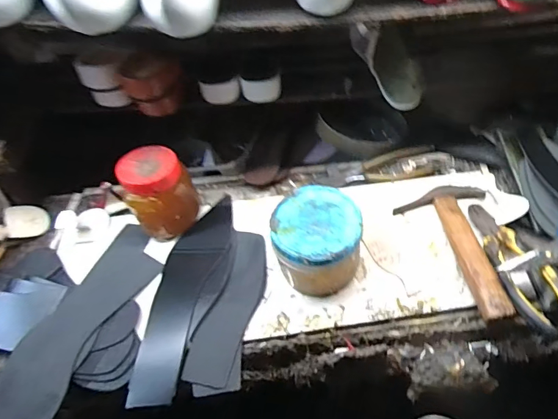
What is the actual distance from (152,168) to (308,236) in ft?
0.71

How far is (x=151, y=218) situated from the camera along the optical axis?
1.918 feet

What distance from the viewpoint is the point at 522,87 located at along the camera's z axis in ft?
2.22

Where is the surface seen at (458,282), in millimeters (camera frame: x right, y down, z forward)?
(222, 89, 508)

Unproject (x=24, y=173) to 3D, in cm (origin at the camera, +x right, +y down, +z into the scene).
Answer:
(-34.6, -5.7, 66.7)

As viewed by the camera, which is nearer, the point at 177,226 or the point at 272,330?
the point at 272,330

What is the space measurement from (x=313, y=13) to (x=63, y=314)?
1.460ft

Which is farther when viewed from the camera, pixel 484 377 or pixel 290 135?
pixel 290 135

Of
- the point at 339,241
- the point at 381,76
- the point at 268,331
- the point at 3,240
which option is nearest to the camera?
the point at 339,241

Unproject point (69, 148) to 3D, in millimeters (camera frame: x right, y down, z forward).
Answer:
(-306, -97, 702)

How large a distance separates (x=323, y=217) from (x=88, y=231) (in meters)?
0.34

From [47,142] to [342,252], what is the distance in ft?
1.55

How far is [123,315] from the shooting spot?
0.56m

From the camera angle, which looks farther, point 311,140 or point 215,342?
point 311,140

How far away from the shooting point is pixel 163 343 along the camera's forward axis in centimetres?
52.5

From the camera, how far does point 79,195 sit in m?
0.70

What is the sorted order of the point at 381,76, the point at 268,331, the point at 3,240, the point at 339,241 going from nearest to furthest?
1. the point at 339,241
2. the point at 268,331
3. the point at 381,76
4. the point at 3,240

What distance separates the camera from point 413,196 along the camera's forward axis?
594 mm

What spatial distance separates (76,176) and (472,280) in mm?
603

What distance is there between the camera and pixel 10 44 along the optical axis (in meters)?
0.70

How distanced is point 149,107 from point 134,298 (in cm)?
24.3

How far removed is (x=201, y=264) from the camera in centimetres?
57.5

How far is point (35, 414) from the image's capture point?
514 mm
